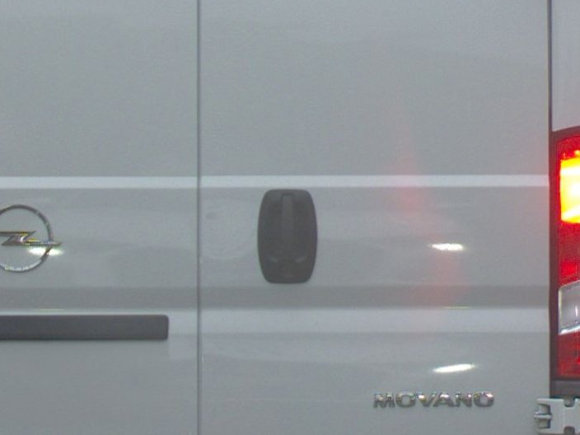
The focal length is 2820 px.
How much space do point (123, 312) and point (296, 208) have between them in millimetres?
477

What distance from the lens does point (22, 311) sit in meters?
6.70

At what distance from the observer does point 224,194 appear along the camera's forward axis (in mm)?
6687

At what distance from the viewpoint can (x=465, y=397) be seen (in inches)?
263

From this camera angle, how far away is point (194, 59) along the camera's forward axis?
6.72 m

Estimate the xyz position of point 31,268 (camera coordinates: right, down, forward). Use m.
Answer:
(-0.61, 0.12, 6.71)

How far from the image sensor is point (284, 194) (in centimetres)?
668

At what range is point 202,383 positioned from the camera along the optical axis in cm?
670

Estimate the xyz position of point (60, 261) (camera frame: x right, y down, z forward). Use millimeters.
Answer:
(-539, 103, 6648)

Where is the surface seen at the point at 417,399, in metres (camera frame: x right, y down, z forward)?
(0.30, 0.43, 6.73)

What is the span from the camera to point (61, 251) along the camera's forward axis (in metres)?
6.70

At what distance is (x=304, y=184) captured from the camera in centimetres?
668

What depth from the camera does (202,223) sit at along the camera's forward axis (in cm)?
667
